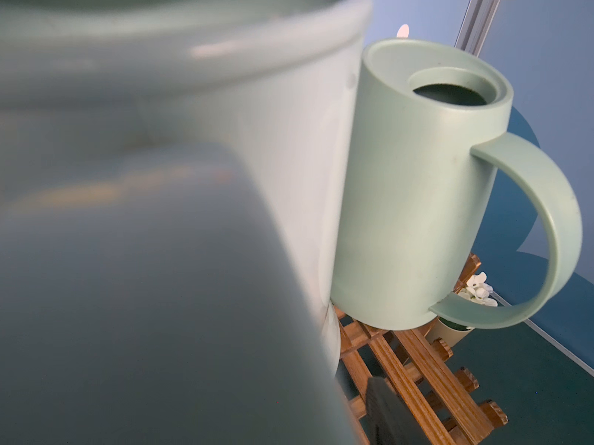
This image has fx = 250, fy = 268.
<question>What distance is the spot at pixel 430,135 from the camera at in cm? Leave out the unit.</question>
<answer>12.4</answer>
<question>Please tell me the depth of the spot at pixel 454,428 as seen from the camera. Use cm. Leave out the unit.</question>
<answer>25.6</answer>
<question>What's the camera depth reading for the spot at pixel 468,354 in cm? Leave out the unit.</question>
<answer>43.5</answer>
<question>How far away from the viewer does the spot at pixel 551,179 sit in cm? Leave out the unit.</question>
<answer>11.4</answer>
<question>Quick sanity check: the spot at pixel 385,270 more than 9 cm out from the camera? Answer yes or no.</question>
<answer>yes</answer>
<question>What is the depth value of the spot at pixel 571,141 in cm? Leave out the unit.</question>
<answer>39.3</answer>
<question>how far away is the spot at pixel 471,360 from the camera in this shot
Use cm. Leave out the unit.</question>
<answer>42.8</answer>
